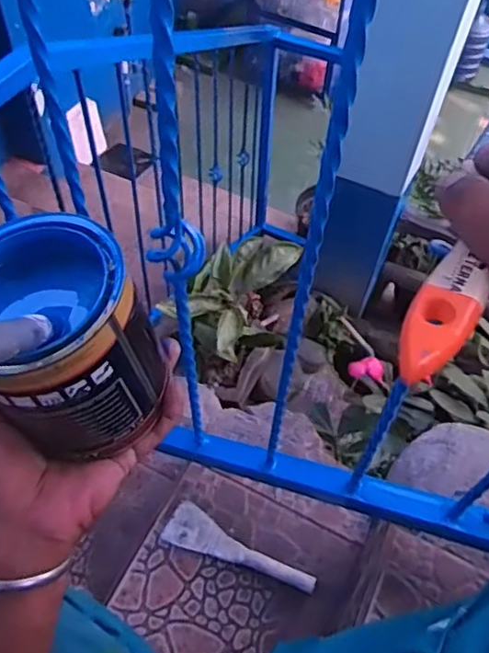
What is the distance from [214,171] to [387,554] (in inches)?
59.40

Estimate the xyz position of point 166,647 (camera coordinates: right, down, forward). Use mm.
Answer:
(-112, 455, 880)

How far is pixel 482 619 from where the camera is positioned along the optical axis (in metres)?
0.651

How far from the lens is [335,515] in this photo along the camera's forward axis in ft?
3.224

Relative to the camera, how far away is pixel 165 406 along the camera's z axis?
412mm

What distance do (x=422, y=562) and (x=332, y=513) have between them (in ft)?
0.663

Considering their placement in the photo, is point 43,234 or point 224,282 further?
point 224,282

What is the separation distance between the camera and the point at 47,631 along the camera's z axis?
0.367 metres

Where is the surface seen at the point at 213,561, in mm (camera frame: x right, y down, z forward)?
(-48, 356, 936)

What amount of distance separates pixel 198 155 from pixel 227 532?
47.58 inches

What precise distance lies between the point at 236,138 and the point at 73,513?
1.905 m

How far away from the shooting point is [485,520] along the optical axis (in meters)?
0.704

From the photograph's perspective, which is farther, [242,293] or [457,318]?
[242,293]

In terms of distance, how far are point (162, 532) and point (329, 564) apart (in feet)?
0.864

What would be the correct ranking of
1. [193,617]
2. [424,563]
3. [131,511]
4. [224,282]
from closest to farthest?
[424,563] < [193,617] < [131,511] < [224,282]

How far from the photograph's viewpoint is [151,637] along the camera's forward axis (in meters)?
0.886

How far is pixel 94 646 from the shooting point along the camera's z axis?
1.537 ft

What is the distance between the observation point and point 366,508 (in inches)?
31.32

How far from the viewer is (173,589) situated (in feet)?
3.014

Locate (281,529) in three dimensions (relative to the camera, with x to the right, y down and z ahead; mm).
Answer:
(58, 318, 967)

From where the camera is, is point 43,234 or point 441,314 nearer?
point 441,314

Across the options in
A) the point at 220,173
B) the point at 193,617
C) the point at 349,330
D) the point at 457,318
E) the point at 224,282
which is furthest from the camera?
the point at 349,330

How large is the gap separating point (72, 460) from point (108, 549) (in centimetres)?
80.2
